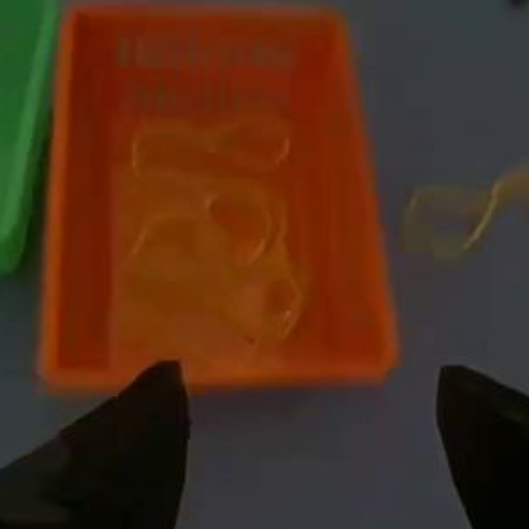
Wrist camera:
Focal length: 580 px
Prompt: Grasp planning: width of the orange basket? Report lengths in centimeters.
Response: 11.3 centimeters.

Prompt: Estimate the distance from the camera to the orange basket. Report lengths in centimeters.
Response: 25.4 centimeters.

